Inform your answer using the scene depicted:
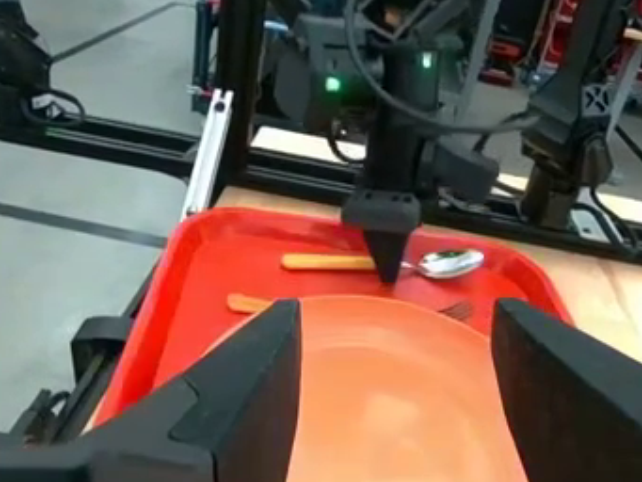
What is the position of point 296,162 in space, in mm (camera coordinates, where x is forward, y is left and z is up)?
(694, 28, 90)

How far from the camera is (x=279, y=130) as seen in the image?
0.807m

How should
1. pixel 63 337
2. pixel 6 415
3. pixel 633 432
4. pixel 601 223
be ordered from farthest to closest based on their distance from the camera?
pixel 63 337 > pixel 6 415 > pixel 601 223 > pixel 633 432

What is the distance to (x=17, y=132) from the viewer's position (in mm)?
661

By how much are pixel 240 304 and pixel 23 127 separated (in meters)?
0.354

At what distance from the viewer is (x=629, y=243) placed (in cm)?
64.8

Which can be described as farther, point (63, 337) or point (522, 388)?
point (63, 337)

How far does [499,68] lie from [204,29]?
2375mm

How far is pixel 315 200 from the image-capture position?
2.142 ft

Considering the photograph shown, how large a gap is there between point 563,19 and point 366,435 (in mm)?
3772

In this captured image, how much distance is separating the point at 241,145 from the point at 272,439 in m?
0.575

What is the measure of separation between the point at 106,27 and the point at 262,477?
13.506 feet

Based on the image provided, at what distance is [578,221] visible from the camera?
673 mm

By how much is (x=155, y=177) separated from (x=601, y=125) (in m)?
1.990

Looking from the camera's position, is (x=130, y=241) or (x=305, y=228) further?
(x=130, y=241)

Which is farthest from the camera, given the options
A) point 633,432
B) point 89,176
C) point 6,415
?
point 89,176

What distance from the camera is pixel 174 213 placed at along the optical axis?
7.080 feet

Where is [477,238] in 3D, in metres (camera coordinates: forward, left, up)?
(0.643, -0.166, 0.003)

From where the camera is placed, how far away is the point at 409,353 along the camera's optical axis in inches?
17.77

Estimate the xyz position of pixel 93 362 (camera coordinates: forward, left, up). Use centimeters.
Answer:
(42.0, 15.5, -8.2)

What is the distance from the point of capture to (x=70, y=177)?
227.1 cm

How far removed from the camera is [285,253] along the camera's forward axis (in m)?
0.564

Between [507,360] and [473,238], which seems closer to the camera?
[507,360]
